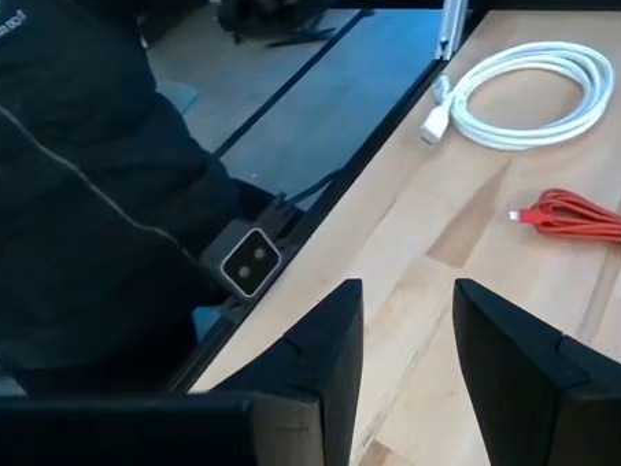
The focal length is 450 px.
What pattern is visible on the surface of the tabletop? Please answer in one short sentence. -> The tabletop shows a wood grain pattern in lighter and darker strips.
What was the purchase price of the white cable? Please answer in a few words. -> The photo cannot show that.
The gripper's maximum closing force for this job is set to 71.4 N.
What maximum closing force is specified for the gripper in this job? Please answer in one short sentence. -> The maximum closing force is set to 71.4 N.
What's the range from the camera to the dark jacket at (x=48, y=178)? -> 373 mm.
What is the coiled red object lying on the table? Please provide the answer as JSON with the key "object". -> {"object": "cable"}
